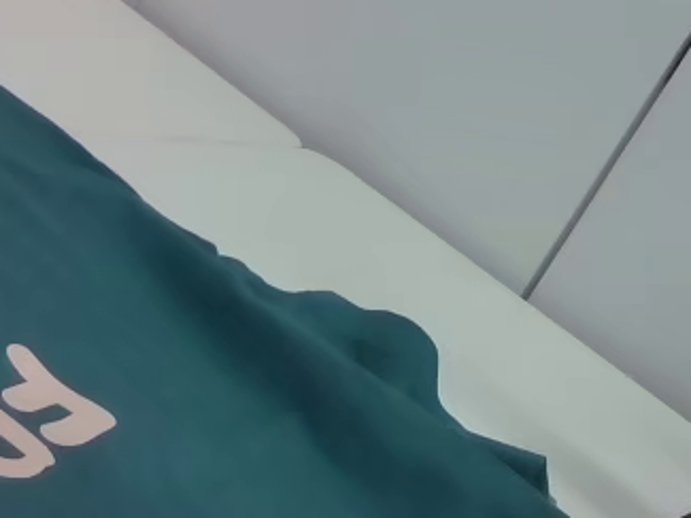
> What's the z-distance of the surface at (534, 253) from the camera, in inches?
roughly 34.3 in
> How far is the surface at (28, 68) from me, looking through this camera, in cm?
roughly 72.4 cm
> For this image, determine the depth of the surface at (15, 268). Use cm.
roughly 50.0 cm
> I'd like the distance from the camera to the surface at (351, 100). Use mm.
roughly 917 mm
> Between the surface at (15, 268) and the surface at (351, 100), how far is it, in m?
roughly 0.452 m
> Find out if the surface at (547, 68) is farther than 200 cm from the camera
no
